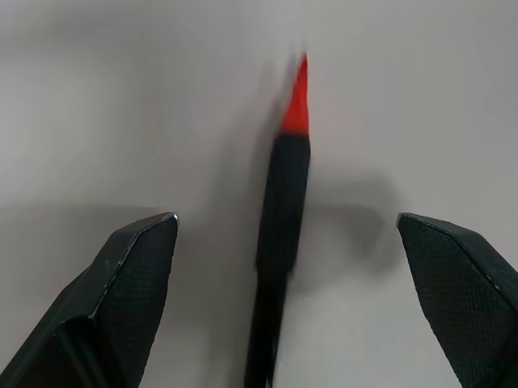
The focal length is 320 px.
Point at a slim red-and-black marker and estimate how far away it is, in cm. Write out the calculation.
Position in the image: (282, 201)
Endpoints: (261, 219), (301, 225)
Apparent span = √((301 − 261)² + (225 − 219)²) = 40 px
Physical span ≈ 1.3 cm
Distance from the camera = focal length × physical span ÷ apparent span = 320 × 1.3 ÷ 40 = 10.4 cm
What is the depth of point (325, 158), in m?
0.104
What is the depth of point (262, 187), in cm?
10.4
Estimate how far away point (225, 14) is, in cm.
10.4
